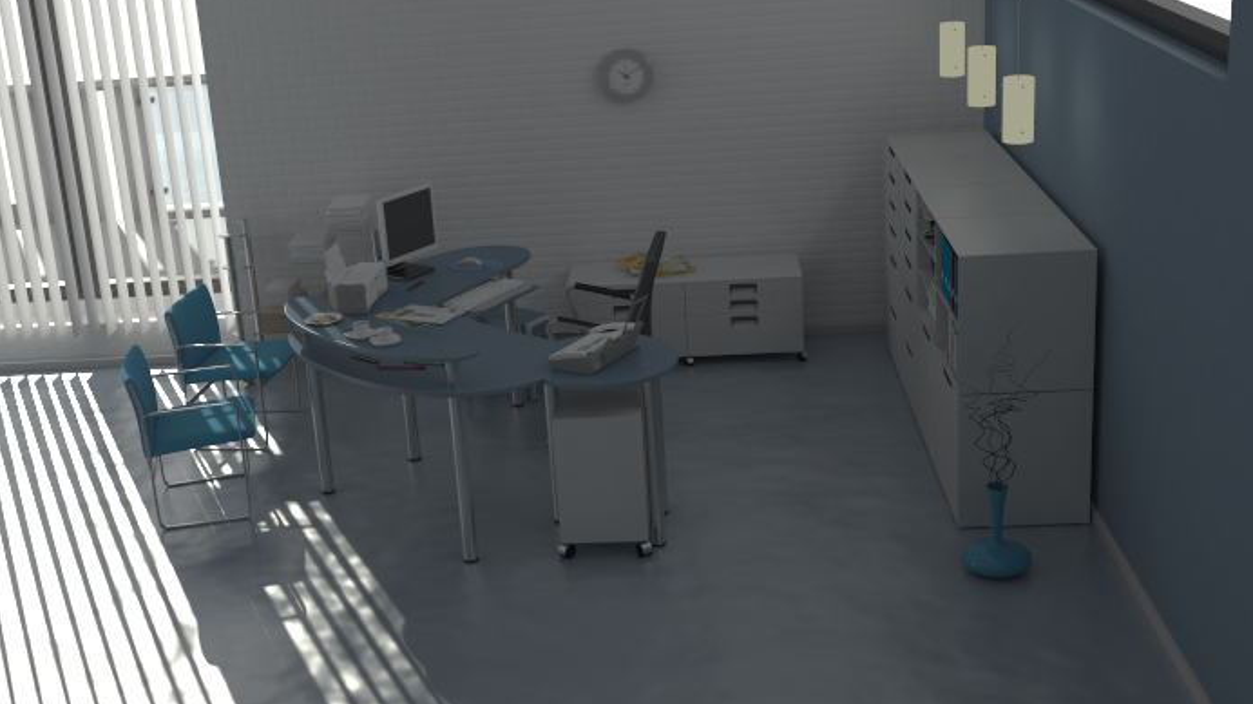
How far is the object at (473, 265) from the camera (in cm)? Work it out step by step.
Opposite edges: (450, 263), (503, 268)
Actual size ≈ 26.2 cm
Size in the image = √((503 − 450)² + (268 − 263)²) = 53 px
Focal length ≈ 1610 px
Depth = focal length × actual size / size in the image = 1610 × 26.2 / 53 = 795.9 cm
